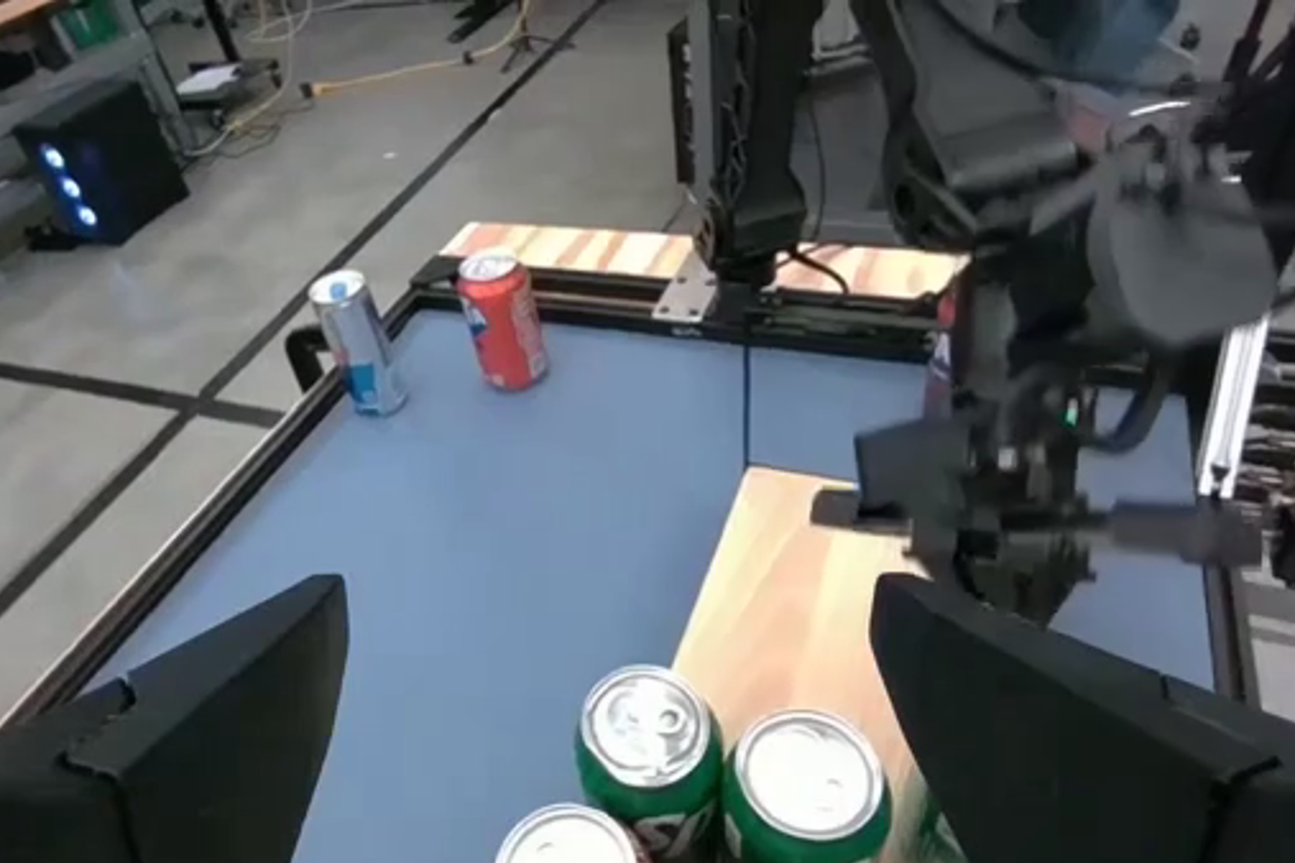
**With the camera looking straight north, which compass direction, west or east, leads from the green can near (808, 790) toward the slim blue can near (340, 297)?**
west

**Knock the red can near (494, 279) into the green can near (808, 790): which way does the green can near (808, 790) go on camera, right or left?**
right

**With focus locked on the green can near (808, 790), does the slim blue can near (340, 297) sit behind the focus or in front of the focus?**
behind the focus

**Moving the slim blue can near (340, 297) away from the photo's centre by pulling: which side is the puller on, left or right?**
left

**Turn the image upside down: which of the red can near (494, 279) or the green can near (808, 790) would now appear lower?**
the red can

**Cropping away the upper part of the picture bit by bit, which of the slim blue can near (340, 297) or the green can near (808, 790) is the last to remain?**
the green can

